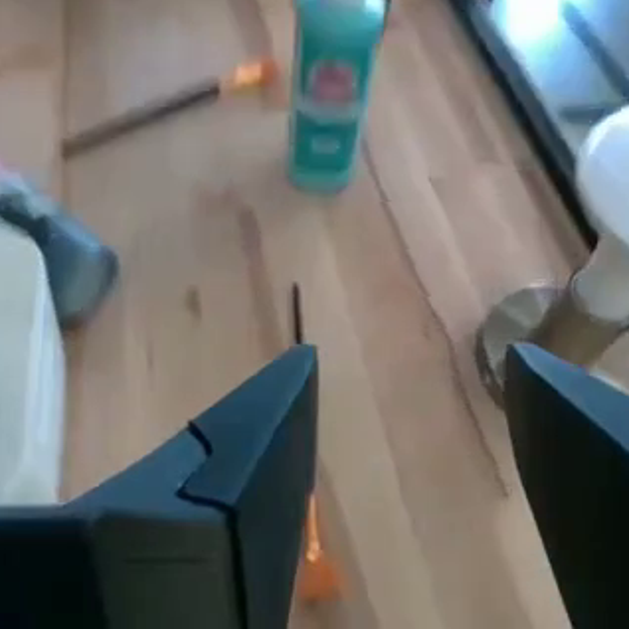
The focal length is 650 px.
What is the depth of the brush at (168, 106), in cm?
50.5
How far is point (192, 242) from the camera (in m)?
0.416
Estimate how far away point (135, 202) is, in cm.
42.9
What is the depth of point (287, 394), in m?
0.084
